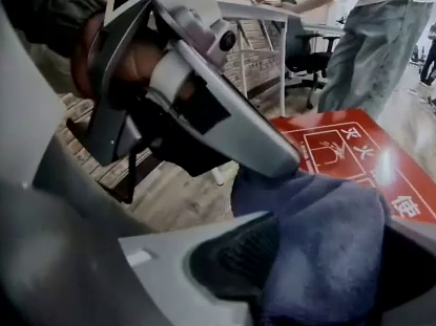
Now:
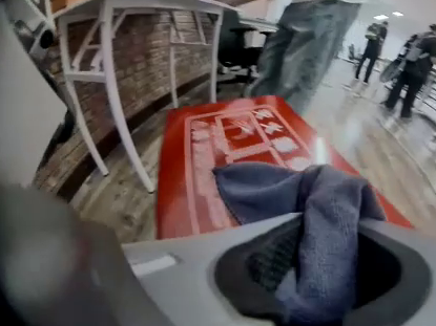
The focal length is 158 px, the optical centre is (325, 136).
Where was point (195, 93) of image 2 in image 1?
[266, 96]
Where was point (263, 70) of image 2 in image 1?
[331, 76]
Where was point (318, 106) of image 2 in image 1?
[388, 113]
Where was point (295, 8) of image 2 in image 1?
[363, 12]
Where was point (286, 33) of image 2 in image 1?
[354, 37]
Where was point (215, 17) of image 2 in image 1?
[281, 24]
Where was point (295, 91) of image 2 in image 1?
[367, 99]
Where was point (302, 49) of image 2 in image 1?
[373, 55]
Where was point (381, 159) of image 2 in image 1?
out of view
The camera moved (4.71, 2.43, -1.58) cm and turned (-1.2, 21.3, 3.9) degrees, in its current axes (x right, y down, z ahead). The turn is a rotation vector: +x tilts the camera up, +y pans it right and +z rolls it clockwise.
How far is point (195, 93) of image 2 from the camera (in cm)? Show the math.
Match in image 1: (266, 96)
Lens distortion: too large to triangulate
Depth: about 125.0 cm
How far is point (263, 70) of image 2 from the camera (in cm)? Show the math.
Match in image 1: (331, 76)
Lens distortion: too large to triangulate
Depth: about 73.4 cm
